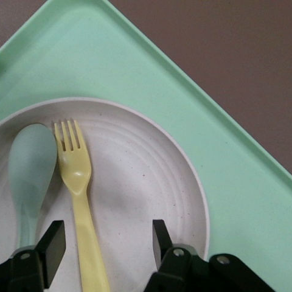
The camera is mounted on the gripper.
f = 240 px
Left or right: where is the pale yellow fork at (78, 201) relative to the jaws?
Left
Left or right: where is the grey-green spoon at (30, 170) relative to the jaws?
Left
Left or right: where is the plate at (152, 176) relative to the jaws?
Right
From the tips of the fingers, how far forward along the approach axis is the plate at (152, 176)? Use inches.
1.6 in
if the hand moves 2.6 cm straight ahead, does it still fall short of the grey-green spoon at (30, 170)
No
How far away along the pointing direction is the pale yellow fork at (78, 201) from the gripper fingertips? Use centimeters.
2.8 cm
